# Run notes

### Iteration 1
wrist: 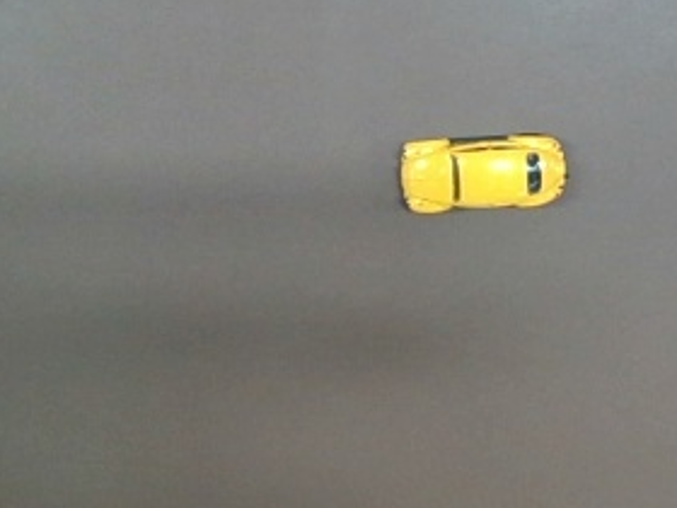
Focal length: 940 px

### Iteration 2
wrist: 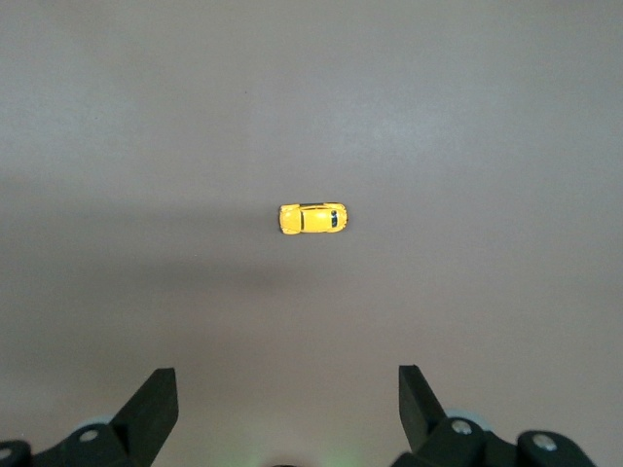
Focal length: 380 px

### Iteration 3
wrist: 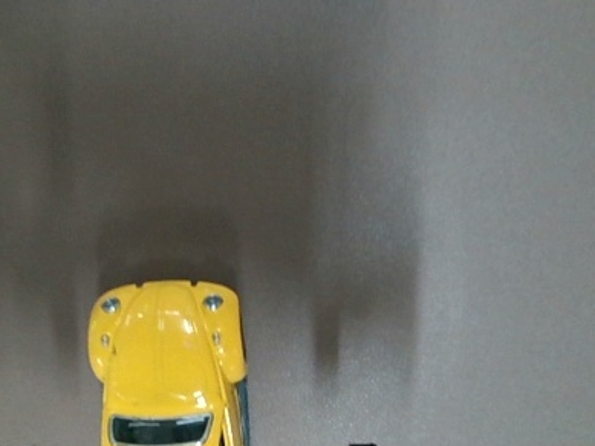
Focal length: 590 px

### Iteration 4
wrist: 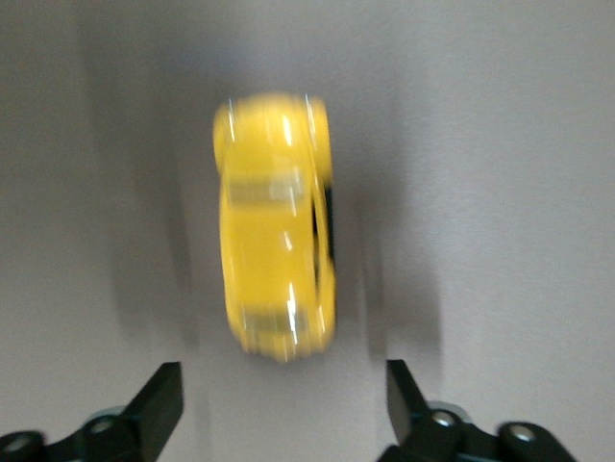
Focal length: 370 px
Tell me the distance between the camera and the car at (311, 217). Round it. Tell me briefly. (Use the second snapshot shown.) Roughly 58 centimeters from the viewpoint.
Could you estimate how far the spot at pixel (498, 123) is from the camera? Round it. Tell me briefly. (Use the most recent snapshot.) The depth is 15 centimeters.
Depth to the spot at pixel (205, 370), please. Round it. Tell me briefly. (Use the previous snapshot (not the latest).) 15 centimeters.
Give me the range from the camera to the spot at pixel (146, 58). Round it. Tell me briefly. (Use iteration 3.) It's 17 centimeters away.
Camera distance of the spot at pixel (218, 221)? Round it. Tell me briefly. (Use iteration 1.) 66 centimeters, roughly.
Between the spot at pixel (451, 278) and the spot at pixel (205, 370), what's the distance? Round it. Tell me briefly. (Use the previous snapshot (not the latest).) About 8 centimeters, straight-line.
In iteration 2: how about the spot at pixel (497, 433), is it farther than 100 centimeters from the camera No.
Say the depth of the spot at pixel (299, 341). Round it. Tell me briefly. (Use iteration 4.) Roughly 14 centimeters.
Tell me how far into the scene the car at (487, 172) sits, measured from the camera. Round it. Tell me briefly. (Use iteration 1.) The depth is 58 centimeters.
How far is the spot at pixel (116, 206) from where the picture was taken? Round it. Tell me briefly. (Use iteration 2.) 62 centimeters or so.
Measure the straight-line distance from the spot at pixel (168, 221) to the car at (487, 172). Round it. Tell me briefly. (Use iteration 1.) Somewhere around 22 centimeters.
